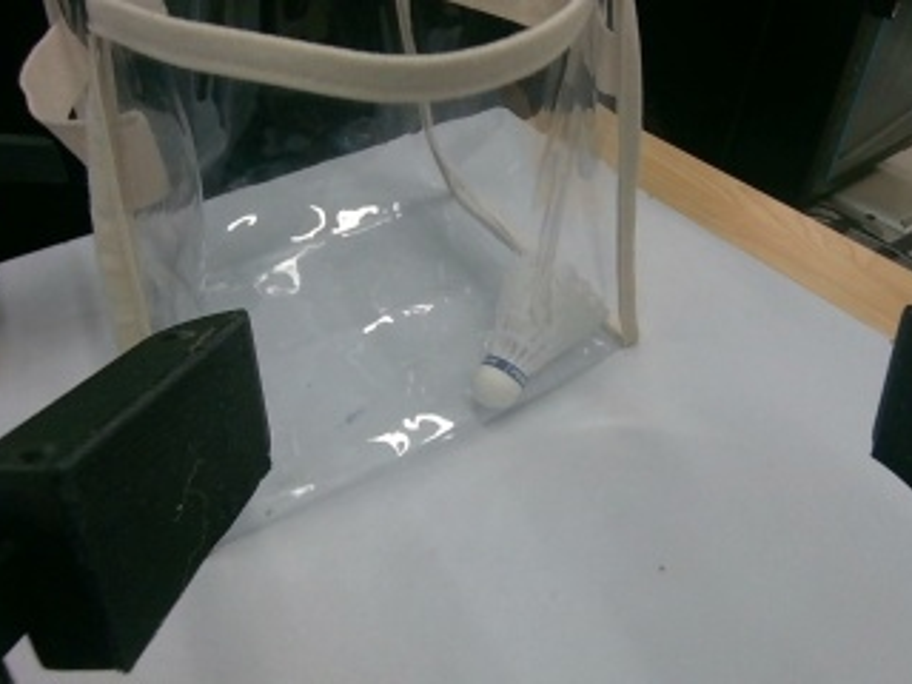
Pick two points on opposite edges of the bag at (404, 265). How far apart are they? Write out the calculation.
True size ~ 23.0 cm
Endpoints: (101, 265), (631, 265)
Size in the image = 631 - 101 = 530 px
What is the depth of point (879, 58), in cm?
144.7
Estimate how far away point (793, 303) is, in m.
0.385
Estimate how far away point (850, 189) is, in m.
1.746
